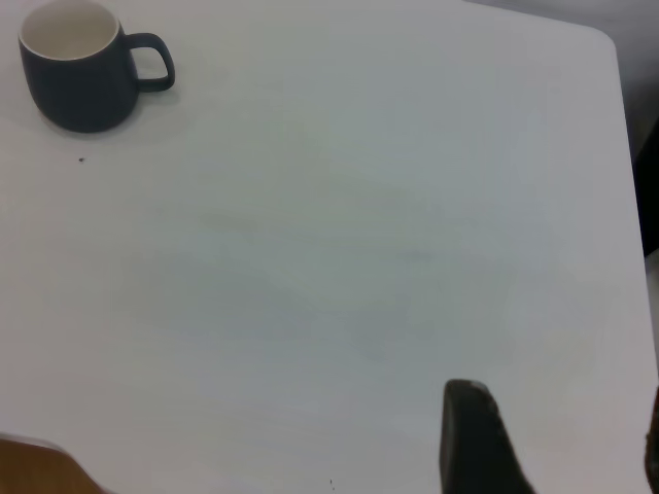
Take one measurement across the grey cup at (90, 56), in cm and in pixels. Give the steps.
Actual size ≈ 10.0 cm
Opposite edges: (33, 98), (124, 32)
Apparent size = √((124 − 33)² + (98 − 32)²) = 112 px
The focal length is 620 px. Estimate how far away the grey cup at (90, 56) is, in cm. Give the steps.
Distance from the camera = focal length × actual size ÷ apparent size = 620 × 10.0 ÷ 112 = 55.4 cm
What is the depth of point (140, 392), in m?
0.453
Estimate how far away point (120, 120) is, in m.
0.570
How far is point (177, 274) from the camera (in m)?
0.503
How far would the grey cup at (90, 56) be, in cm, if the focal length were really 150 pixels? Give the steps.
Distance from the camera = focal length × actual size ÷ apparent size = 150 × 10.0 ÷ 112 = 13.4 cm
